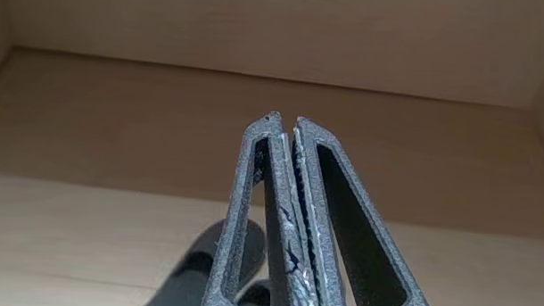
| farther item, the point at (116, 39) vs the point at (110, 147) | the point at (116, 39) |
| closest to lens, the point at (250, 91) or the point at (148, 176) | the point at (148, 176) |
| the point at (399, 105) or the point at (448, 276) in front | the point at (448, 276) |
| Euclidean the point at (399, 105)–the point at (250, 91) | 33 cm |
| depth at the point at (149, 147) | 108 cm |
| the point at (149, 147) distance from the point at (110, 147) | 7 cm |
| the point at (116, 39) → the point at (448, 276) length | 82 cm |
